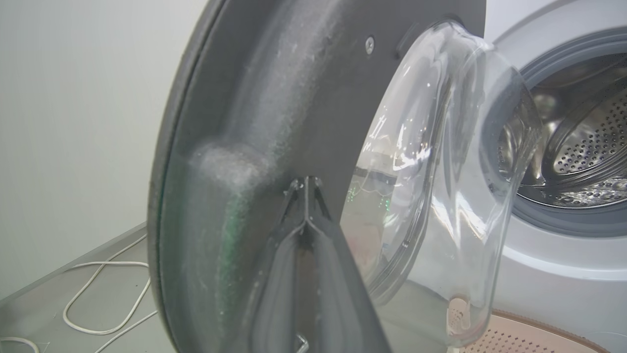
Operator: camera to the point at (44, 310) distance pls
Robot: Approx. 0.615 m.
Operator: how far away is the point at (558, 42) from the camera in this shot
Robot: Approx. 0.344 m.
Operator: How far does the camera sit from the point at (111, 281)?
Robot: Approx. 0.700 m.
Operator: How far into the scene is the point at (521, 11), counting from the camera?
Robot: Approx. 0.340 m.
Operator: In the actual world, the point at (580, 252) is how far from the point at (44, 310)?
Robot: Approx. 1.266 m.
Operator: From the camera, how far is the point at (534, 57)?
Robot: Approx. 0.366 m.
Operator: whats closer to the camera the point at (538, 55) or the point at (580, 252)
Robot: The point at (538, 55).
